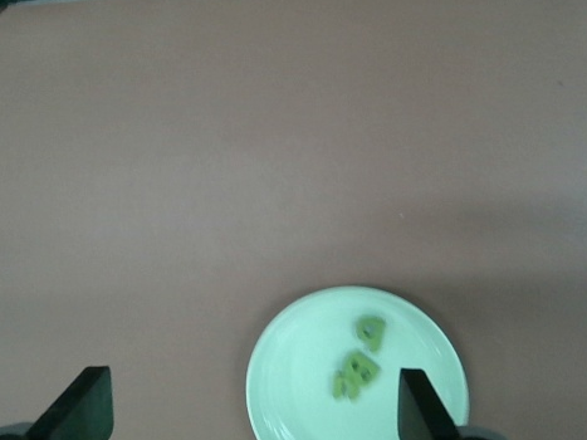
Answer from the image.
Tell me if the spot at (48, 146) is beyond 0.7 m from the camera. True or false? false
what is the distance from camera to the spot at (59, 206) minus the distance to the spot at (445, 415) 0.385 m
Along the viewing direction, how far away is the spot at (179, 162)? 0.492 m
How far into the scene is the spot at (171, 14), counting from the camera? 0.492 m
